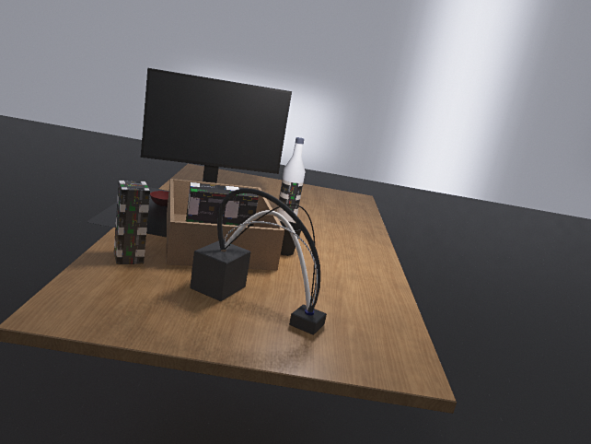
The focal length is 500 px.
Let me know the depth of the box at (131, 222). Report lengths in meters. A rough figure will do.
1.2 m

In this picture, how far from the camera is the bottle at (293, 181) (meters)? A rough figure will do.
1.7 m

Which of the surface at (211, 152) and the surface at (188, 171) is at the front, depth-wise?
the surface at (211, 152)

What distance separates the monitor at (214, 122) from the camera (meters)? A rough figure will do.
1.9 m

